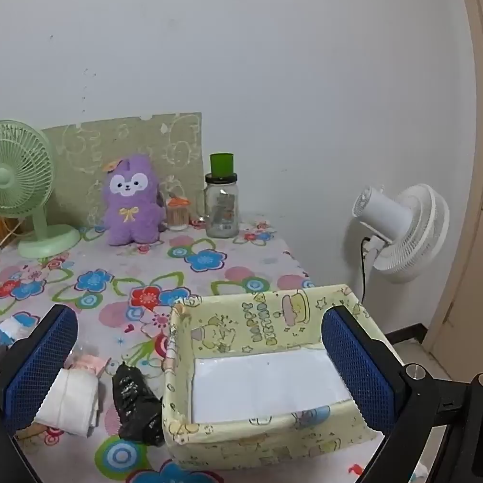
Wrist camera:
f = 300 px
<question>To keep the purple plush from colliding with the pale green fan @ [10, 162], which sideways direction in the image should it not be moved, left or right?</question>
<answer>left</answer>
<question>Suppose the picture is reflected across a vertical line. Would the purple plush then sit to the right or left of the pale green fan @ [10, 162]?</question>
<answer>left</answer>
<question>If the white floor fan @ [409, 227] were knocked straight sideways toward the farther of the photo's left and right edges, which edge would it head for, right or left?</question>
<answer>left</answer>
